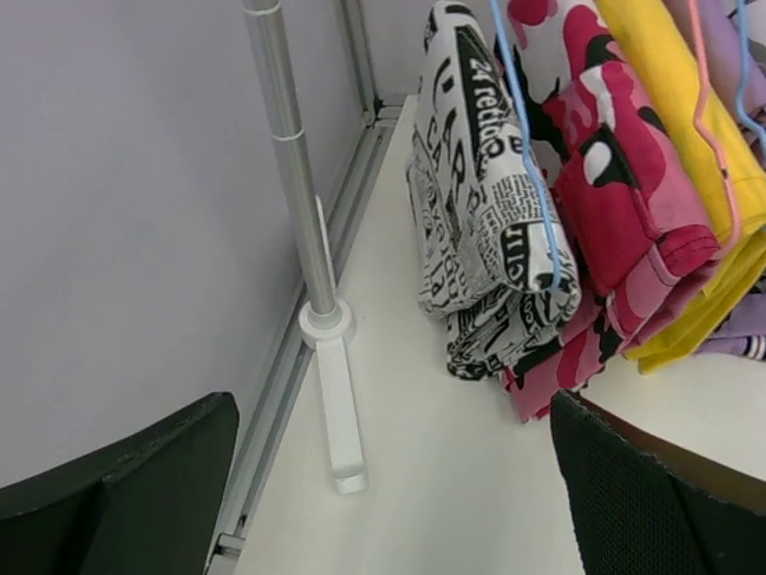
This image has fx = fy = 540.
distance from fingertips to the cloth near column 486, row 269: 9.4 inches
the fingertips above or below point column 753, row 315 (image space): below
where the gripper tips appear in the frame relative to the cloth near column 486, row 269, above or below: below
